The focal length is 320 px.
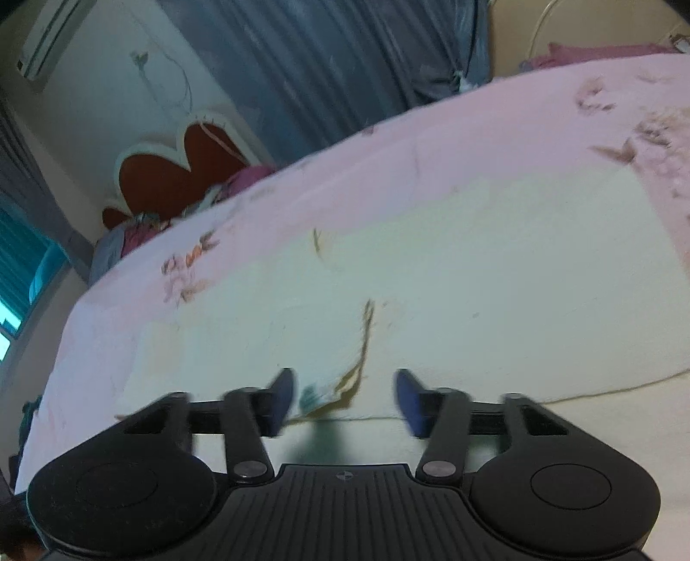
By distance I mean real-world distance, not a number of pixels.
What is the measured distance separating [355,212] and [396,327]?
0.145 metres

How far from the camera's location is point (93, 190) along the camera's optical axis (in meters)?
1.690

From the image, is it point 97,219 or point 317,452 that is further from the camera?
point 97,219

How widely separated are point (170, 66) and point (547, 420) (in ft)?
6.326

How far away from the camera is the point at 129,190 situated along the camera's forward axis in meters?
1.687

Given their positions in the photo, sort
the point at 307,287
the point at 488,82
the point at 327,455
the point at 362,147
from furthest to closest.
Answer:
the point at 488,82
the point at 362,147
the point at 307,287
the point at 327,455

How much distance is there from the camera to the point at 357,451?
0.159m

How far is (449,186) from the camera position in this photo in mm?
256

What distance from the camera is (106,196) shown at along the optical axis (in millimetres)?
1729

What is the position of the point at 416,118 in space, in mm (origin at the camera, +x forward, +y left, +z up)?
(378, -93, 243)

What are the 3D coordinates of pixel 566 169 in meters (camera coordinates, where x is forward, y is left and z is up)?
(0.201, -0.179, 0.105)

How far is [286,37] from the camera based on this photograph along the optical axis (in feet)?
3.432

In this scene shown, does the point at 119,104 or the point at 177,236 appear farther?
the point at 119,104

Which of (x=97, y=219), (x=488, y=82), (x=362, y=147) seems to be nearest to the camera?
(x=362, y=147)

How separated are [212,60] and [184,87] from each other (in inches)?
10.02

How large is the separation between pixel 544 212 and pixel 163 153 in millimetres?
1975

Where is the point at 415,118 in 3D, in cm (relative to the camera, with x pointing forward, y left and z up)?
(37.5, -9.2, 24.1)

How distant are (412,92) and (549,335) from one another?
4.652 ft

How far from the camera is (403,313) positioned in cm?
20.0

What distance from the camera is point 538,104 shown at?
0.274 meters

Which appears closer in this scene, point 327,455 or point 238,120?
point 327,455

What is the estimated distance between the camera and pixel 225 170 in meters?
1.594

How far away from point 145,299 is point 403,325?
43.6cm
